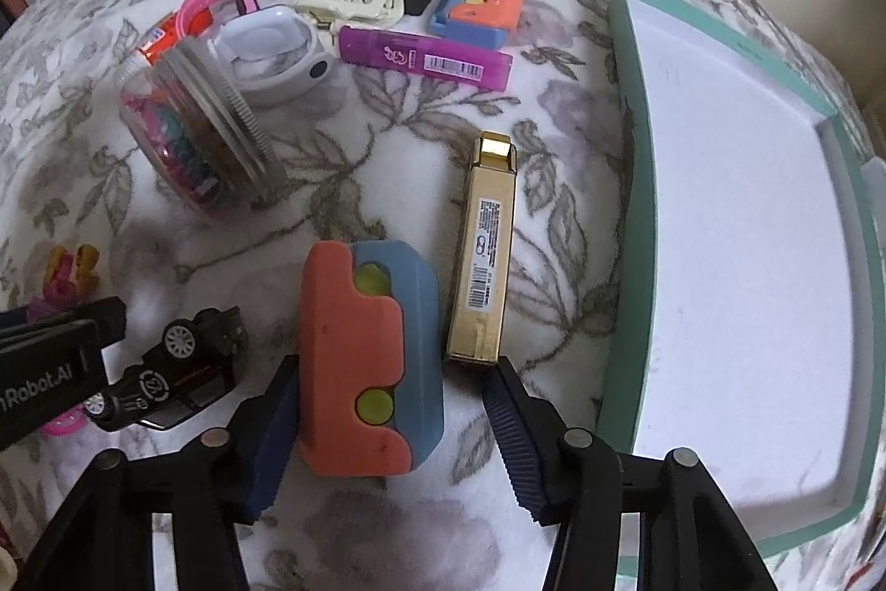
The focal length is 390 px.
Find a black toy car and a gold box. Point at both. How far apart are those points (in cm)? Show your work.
Black toy car: pixel (178, 372), depth: about 10.2 cm
Gold box: pixel (482, 253), depth: about 11.7 cm
Gap across the image: about 10.0 cm
Depth gap = 11.7 - 10.2 = 1.5 cm
Straight-line distance = sqrt(gap across the image^2 + depth gap^2) = sqrt(10.0^2 + 1.5^2) = 10.1 cm
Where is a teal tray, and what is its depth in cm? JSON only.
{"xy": [634, 173], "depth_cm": 12.9}
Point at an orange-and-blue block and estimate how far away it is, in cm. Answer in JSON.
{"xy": [366, 360], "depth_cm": 10.6}
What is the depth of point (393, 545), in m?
0.107
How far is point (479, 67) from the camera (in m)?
0.152
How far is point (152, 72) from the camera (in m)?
0.097
